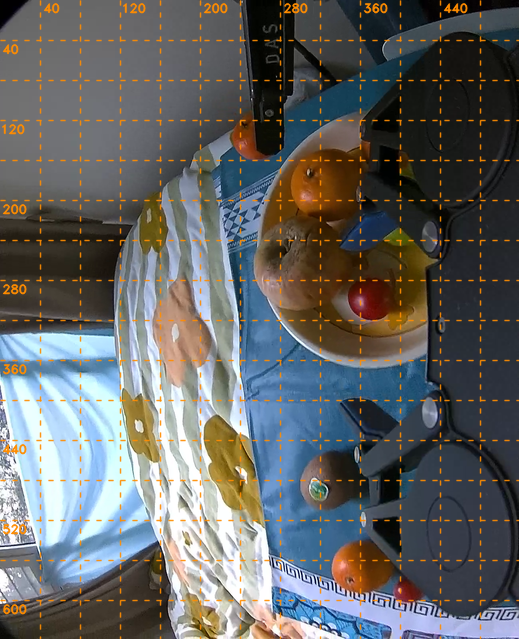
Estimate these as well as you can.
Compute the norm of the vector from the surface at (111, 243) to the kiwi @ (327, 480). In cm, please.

Approximately 144.1cm.

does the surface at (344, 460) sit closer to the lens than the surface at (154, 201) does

Yep.

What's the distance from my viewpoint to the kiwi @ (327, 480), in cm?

Approximately 21.7cm.

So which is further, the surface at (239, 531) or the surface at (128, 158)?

The surface at (128, 158).

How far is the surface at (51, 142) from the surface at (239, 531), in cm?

Approximately 130.4cm.

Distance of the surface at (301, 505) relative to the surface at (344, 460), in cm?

Approximately 10.0cm.

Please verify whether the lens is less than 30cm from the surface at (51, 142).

Nope.

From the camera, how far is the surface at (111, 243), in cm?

Approximately 125.7cm.

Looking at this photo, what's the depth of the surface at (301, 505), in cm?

Approximately 27.7cm.

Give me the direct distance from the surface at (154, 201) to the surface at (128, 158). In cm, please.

Approximately 21.7cm.

